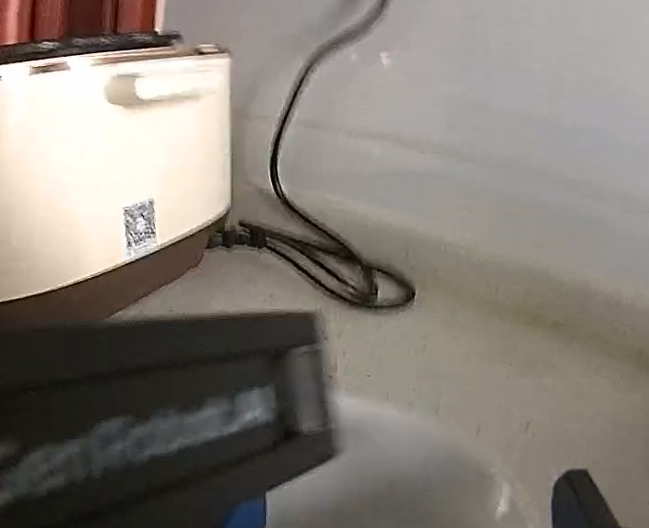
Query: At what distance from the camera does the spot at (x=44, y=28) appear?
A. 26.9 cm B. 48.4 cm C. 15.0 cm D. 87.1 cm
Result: B. 48.4 cm
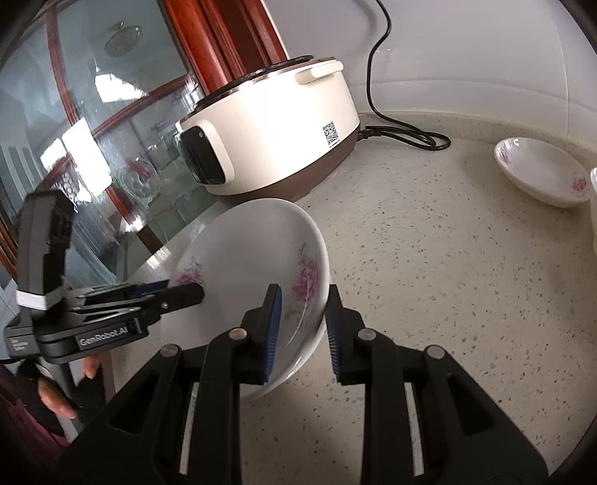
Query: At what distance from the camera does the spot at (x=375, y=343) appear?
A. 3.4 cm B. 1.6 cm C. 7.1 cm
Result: C. 7.1 cm
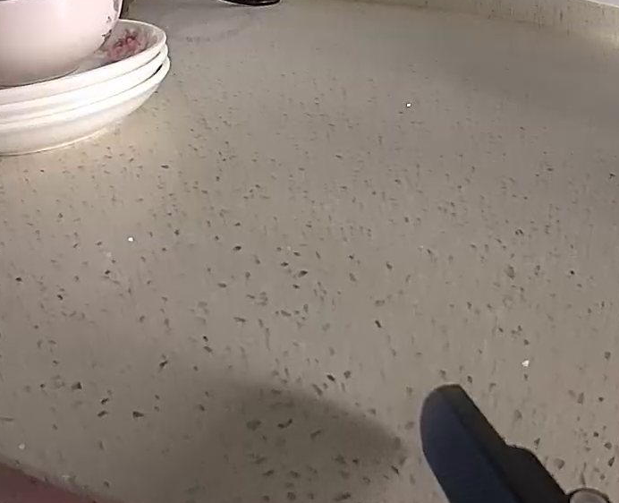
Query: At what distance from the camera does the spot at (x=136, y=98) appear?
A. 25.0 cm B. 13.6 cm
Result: A. 25.0 cm
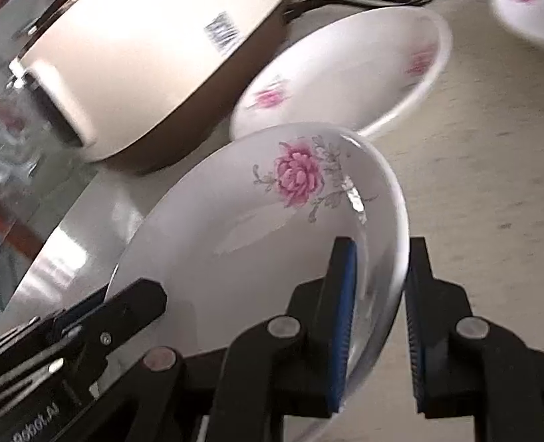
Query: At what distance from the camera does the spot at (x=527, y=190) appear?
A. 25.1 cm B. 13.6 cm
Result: B. 13.6 cm
